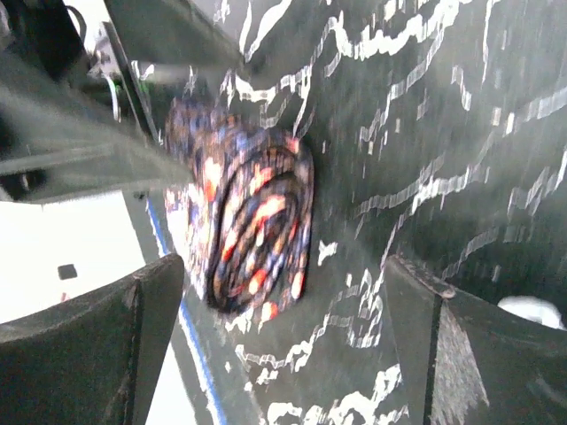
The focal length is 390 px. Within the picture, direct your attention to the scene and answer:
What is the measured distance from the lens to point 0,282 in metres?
1.708

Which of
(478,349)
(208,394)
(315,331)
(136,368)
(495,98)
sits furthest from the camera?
(208,394)

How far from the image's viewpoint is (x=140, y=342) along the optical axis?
0.359ft

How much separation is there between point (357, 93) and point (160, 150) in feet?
0.295

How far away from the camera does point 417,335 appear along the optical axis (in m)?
0.106

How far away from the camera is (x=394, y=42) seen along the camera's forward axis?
0.512 feet

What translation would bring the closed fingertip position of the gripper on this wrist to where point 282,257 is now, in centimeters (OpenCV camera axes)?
(0.0, 0.6, 6.4)

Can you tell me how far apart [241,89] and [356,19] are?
0.095m

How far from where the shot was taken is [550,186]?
0.387 ft

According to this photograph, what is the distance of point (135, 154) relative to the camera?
0.527 feet

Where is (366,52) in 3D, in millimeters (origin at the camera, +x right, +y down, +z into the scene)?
(37, -70, 167)

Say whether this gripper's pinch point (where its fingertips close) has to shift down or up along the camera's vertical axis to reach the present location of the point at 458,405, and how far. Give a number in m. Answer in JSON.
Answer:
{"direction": "down", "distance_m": 0.022}

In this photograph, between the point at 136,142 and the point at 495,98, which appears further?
the point at 136,142

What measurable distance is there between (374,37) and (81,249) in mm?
646

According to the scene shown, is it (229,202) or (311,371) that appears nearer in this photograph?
(229,202)

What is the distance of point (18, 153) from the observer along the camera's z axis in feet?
0.517

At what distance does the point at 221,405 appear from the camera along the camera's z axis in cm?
32.3

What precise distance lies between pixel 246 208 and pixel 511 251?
11.4cm

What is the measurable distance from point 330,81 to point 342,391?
16.2 cm

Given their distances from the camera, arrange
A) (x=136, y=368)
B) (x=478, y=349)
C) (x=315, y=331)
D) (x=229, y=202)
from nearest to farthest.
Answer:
1. (x=478, y=349)
2. (x=136, y=368)
3. (x=229, y=202)
4. (x=315, y=331)

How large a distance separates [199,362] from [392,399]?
209 millimetres

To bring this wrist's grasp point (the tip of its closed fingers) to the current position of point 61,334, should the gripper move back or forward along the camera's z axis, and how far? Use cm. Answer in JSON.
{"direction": "back", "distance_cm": 7.4}

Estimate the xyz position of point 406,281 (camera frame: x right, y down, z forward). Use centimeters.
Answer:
(3.8, 2.1, 11.7)

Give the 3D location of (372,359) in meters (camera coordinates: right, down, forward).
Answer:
(0.044, 0.072, 0.184)

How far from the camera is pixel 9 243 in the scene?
1610 mm

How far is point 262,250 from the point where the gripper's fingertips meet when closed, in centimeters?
5.4

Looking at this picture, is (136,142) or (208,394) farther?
(208,394)
